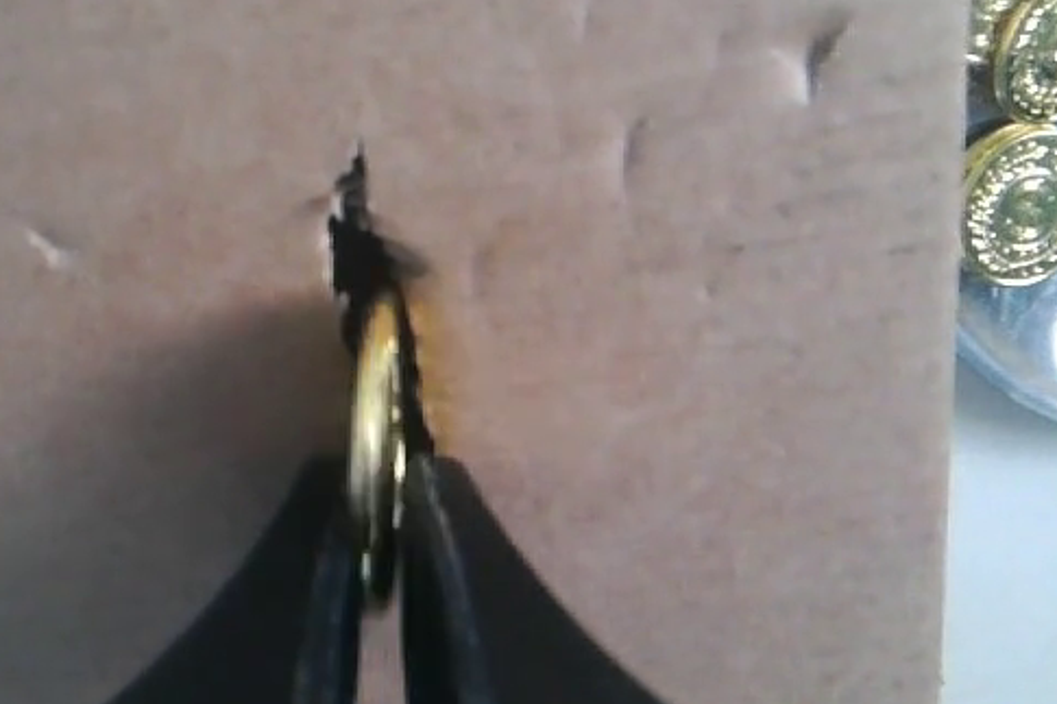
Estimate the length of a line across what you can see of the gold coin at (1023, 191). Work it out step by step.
Physical span ≈ 3.6 cm
Edge pixels: (1023, 125), (1023, 284)
Span in the image = 284 − 125 = 159 px
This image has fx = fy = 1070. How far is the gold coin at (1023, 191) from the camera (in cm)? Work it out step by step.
Depth = focal length × physical span / span in the image = 1070 × 3.6 / 159 = 24.2 cm
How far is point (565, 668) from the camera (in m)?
0.080
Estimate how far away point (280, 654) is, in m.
0.081
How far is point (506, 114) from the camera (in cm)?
10.6
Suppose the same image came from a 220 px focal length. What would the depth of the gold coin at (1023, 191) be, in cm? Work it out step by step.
Depth = focal length × physical span / span in the image = 220 × 3.6 / 159 = 5.0 cm
